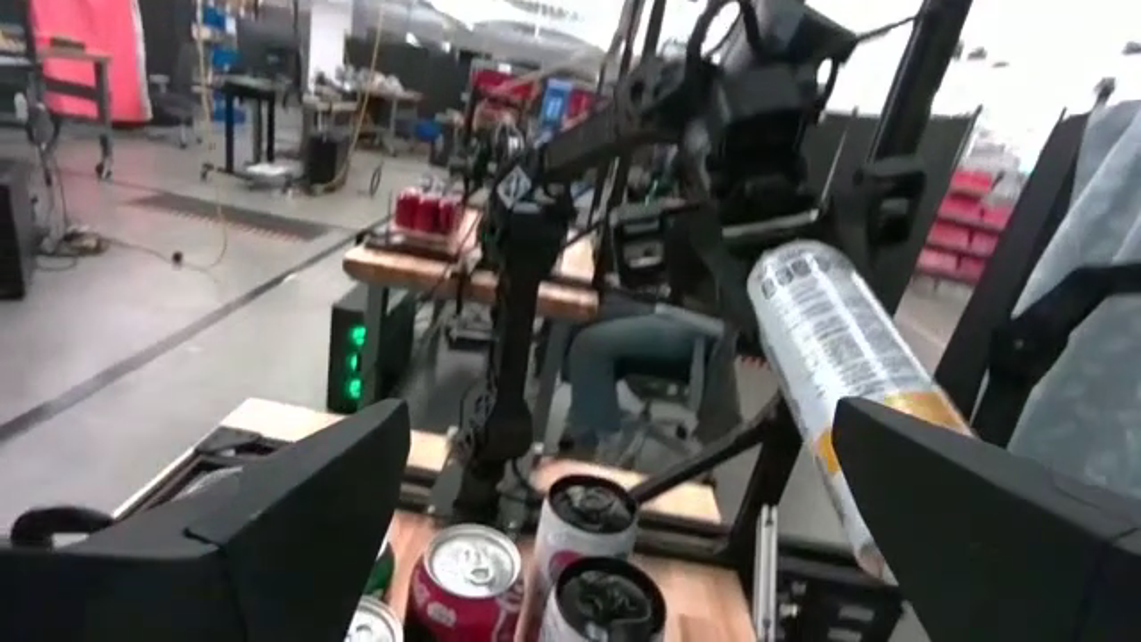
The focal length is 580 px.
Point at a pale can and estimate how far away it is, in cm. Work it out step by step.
Location: (608, 600)
Endpoints: (548, 600), (664, 600)
Apparent size = 664 - 548 = 116 px
Physical size: about 5.7 cm
Distance from the camera = focal length * physical size / apparent size = 580 * 5.7 / 116 = 28.5 cm
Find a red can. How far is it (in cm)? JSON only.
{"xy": [410, 195], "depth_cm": 192.6}
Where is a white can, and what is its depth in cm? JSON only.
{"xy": [589, 518], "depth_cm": 33.3}
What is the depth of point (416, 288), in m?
1.744
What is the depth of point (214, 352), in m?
2.749
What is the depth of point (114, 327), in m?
2.776
